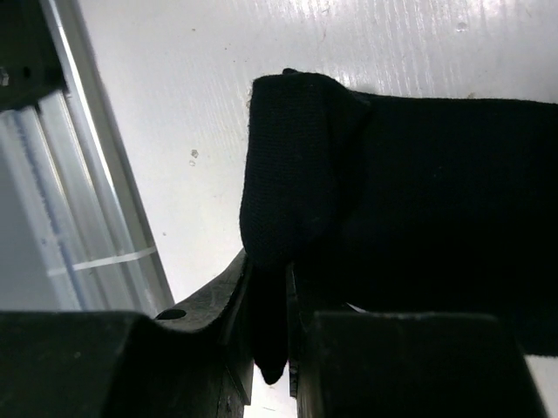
In this image, the depth of pixel (188, 120) is roughly 6.4 in.
The distance from the camera to pixel (163, 154) is 6.9 in.
Of pixel (338, 285) and pixel (523, 138), the lower depth value goes to pixel (523, 138).
The vector from pixel (163, 154) to pixel (513, 212) has a length of 6.1 in.
